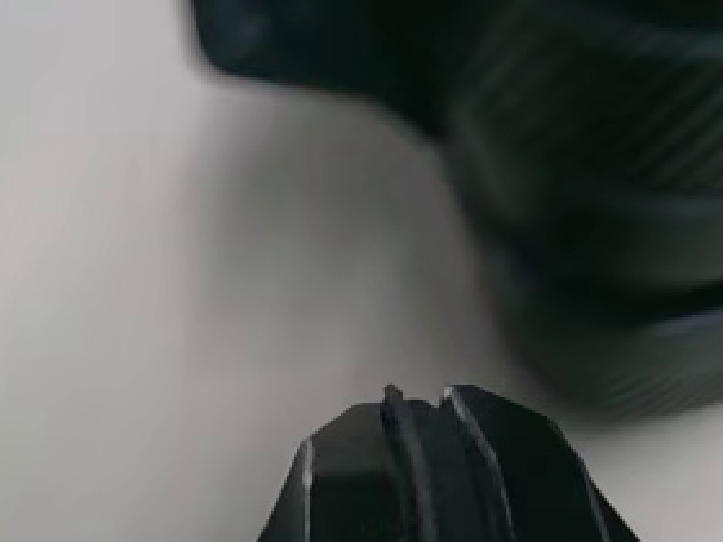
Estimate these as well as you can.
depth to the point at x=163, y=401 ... 10.3 cm
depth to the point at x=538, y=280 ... 8.0 cm
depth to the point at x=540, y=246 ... 7.5 cm
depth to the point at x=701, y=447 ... 9.4 cm
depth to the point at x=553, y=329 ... 8.3 cm
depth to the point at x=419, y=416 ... 8.2 cm
